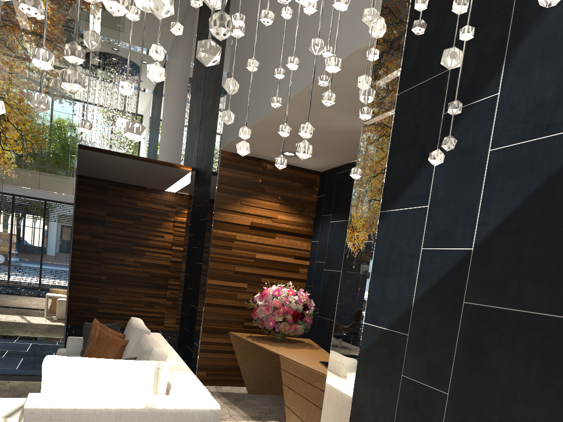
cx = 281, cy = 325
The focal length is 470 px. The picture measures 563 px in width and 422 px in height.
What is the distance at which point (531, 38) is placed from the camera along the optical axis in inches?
62.6

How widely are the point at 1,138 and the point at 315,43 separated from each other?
203 inches

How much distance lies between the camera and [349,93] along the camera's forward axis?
332cm

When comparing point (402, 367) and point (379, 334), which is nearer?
point (402, 367)

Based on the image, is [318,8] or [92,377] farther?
[318,8]

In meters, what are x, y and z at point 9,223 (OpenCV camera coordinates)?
(-3.42, -1.27, 5.96)

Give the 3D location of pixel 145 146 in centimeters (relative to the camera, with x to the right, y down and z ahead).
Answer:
(-183, -242, 642)

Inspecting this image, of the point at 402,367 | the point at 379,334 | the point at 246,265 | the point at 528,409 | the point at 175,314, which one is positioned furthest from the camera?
the point at 175,314

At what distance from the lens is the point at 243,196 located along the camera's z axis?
222 inches

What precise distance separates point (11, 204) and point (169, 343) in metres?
3.40

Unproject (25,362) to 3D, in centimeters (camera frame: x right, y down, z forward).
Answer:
(-317, 47, 587)

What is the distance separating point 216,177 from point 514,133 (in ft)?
14.2

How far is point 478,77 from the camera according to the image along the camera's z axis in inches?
71.0

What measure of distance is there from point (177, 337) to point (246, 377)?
1853 millimetres

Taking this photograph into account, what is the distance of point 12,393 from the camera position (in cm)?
461

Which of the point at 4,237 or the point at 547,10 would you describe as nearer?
the point at 547,10

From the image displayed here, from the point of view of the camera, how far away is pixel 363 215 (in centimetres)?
249

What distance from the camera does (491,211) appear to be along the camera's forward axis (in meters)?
1.69

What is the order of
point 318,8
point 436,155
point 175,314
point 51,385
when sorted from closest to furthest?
1. point 436,155
2. point 51,385
3. point 318,8
4. point 175,314

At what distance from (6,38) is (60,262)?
2.53 meters

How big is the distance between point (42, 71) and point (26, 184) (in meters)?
5.72

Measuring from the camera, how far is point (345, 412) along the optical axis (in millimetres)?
2511

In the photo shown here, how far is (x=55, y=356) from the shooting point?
8.83 ft
